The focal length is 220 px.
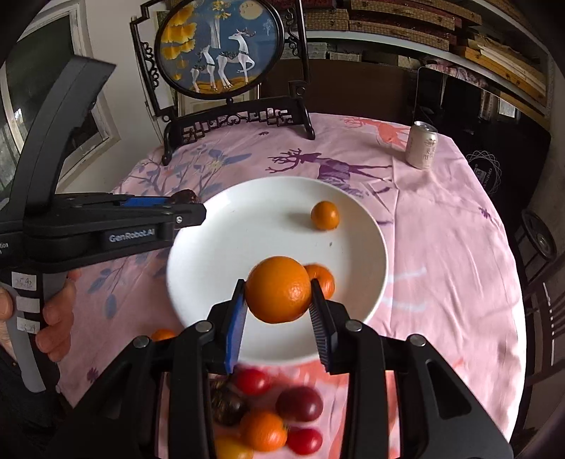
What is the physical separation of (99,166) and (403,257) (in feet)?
4.76

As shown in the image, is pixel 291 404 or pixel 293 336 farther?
pixel 293 336

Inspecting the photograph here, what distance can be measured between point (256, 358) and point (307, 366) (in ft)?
0.18

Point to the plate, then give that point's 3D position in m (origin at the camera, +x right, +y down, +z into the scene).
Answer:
(212,268), at (-0.084, 0.047, 0.258)

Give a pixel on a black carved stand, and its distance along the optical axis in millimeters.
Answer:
[236,119], 505 millimeters

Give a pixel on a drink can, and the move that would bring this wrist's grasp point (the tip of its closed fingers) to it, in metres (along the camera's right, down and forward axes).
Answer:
[421, 145], offset (0.277, -0.204, 0.207)

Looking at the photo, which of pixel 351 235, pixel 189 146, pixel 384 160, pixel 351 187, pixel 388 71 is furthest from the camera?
pixel 388 71

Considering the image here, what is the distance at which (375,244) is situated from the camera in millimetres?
233

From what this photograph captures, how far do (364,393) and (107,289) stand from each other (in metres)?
0.36

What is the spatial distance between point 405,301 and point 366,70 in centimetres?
108.3

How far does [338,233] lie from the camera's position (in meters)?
0.27

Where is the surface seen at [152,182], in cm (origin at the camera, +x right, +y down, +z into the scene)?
(-29.9, -11.4, 43.8)

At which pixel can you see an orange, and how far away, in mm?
[277, 290], 102 mm

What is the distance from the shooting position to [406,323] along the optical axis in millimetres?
190

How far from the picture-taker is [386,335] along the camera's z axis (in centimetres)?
18.7

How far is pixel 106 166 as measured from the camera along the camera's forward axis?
960 millimetres

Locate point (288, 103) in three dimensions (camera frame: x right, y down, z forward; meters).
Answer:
(0.022, -0.320, 0.482)

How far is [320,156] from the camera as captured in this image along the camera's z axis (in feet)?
1.36

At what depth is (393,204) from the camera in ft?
1.00

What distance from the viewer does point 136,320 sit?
21.9 cm

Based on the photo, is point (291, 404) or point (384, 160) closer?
point (291, 404)
